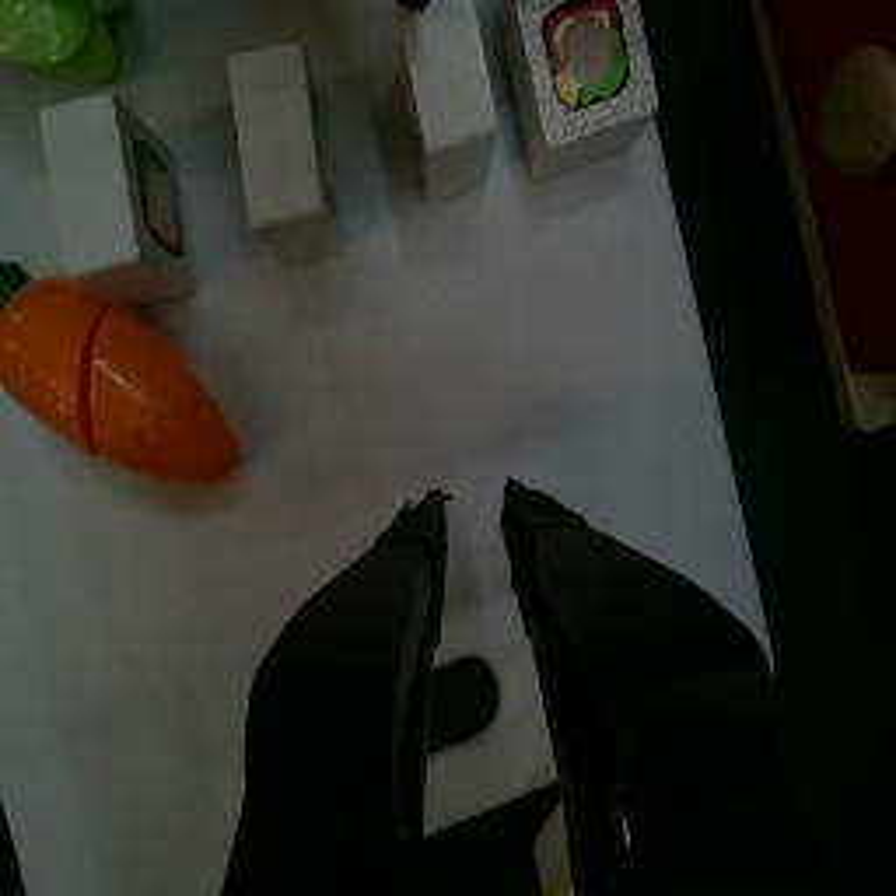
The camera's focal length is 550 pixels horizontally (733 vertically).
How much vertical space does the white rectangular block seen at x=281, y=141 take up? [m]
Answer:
~0.038 meters.
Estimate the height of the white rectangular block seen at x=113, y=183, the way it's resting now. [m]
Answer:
~0.036 meters.
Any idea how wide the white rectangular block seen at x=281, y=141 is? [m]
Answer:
~0.023 meters.
